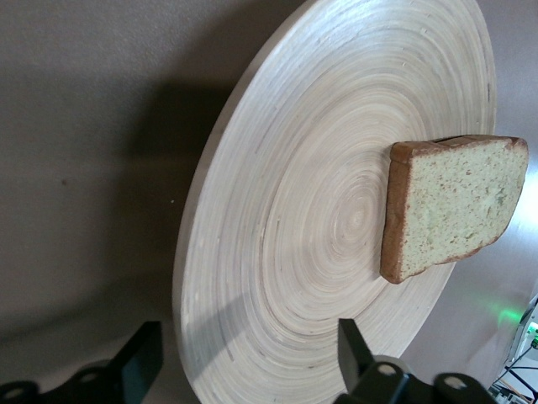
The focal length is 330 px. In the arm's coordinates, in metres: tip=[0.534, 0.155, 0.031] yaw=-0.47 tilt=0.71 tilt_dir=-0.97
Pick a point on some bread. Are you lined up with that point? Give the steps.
Bread: at (455, 188)
Spot straight below the gripper: (242, 319)
Gap right in the picture ≈ 0.195 m
Gap up in the picture ≈ 0.029 m
Picture right, in the arm's axes = (cos(yaw), sin(yaw)) = (cos(-0.47), sin(-0.47)) = (0.892, -0.453)
Picture up, in the arm's axes = (-sin(yaw), cos(yaw)) = (0.453, 0.892)
Move = gap right × picture right + gap up × picture up = 0.195 × (0.892, -0.453) + 0.029 × (0.453, 0.892) = (0.187, -0.062) m
Target = tip + move = (0.534, 0.155) + (0.187, -0.062) = (0.721, 0.093) m
Length of the move = √(0.187² + (-0.062)²) = 0.197 m
Lined up (within 0.02 m)? 0.197 ≥ 0.02, so no
